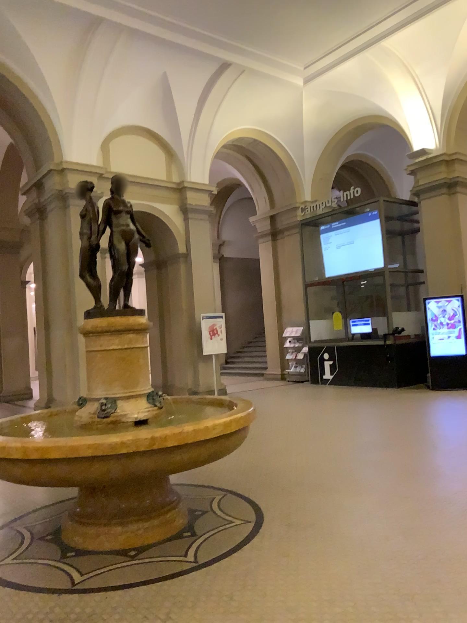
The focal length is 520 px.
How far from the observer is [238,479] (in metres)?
4.49

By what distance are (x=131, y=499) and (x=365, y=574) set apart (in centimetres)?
160

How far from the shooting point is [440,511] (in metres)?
3.53

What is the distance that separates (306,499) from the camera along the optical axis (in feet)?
12.9

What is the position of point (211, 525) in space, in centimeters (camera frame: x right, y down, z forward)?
(-14, 152, 355)

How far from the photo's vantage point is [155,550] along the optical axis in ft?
10.6

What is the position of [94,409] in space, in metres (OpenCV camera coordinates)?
(-0.94, 0.71, 3.52)

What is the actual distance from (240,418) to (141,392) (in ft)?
2.59

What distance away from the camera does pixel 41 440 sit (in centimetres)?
289

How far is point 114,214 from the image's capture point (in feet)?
12.3

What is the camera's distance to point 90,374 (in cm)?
359

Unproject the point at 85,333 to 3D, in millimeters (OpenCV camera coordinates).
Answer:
(-1029, 200, 3607)

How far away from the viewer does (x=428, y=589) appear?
2.53 meters

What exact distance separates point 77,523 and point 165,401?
1.06 meters

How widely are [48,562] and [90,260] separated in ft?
6.51

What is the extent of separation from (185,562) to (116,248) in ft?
6.93

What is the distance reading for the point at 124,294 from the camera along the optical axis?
3.76 meters

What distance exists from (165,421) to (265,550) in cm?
99
